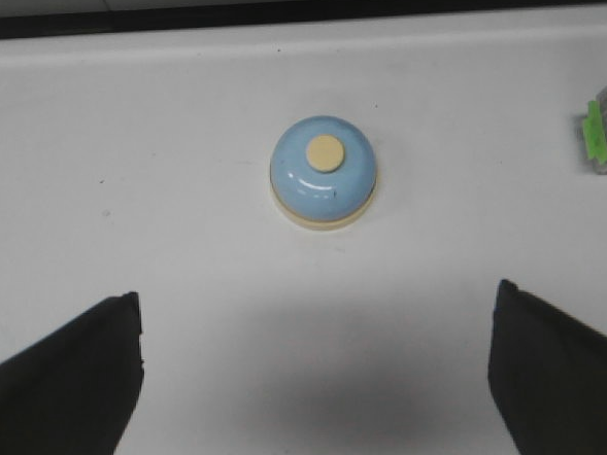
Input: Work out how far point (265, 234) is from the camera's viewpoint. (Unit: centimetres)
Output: 29.5 cm
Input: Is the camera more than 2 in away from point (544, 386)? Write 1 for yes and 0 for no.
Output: 1
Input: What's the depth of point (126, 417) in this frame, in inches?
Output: 3.8 in
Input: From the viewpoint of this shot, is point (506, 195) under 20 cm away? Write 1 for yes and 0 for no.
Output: 0
